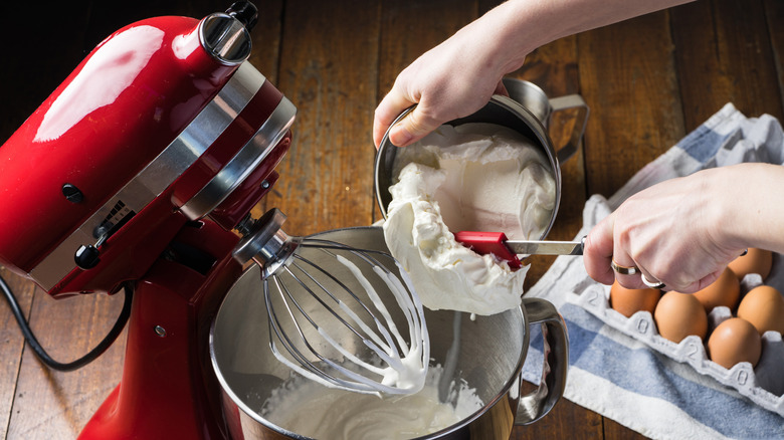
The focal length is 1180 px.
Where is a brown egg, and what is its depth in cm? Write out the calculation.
Position in the image: (735, 343)
Edges: (708, 347), (761, 340)
Size in the image = √((761 - 708)² + (347 - 340)²) = 53 px
Real size ≈ 5.1 cm
Distance from the camera = focal length × real size / size in the image = 1180 × 5.1 / 53 = 113.5 cm
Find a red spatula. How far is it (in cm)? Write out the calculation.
Position in the image: (516, 246)
Edges: (455, 239), (582, 251)
Size in the image = √((582 - 455)² + (251 - 239)²) = 128 px
Real size ≈ 10.1 cm
Distance from the camera = focal length × real size / size in the image = 1180 × 10.1 / 128 = 93.1 cm
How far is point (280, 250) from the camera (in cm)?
93.6
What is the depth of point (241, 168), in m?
0.904
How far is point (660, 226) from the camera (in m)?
0.878
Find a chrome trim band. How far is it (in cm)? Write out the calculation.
Position in the image: (157, 171)
Edges: (38, 283), (261, 74)
Size in the image = √((261 - 38)² + (283 - 74)²) = 306 px
Real size ≈ 22.9 cm
Distance from the camera = focal length × real size / size in the image = 1180 × 22.9 / 306 = 88.3 cm
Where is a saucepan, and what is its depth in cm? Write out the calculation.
Position in the image: (507, 115)
Edges: (376, 167), (587, 111)
Size in the image = √((587 - 376)² + (167 - 111)²) = 218 px
Real size ≈ 19.2 cm
Distance from the camera = focal length × real size / size in the image = 1180 × 19.2 / 218 = 103.9 cm
